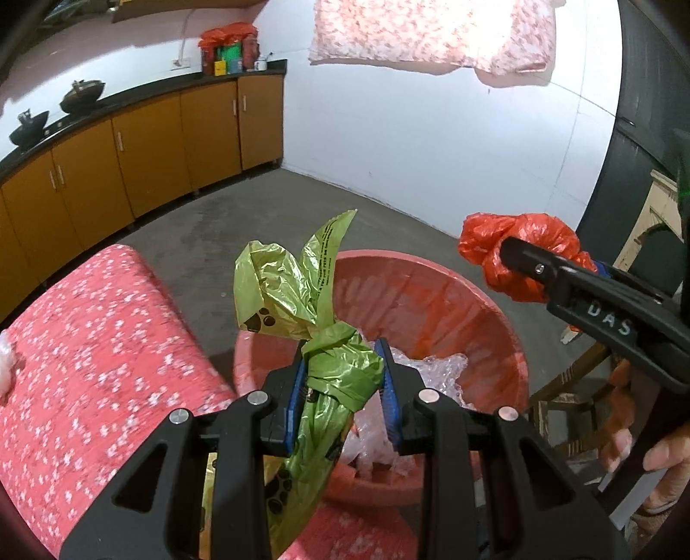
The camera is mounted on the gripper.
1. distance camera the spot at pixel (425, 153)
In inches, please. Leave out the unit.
46.0
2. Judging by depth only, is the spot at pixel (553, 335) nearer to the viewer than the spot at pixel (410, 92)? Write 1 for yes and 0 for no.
1
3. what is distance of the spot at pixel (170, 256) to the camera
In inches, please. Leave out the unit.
41.7
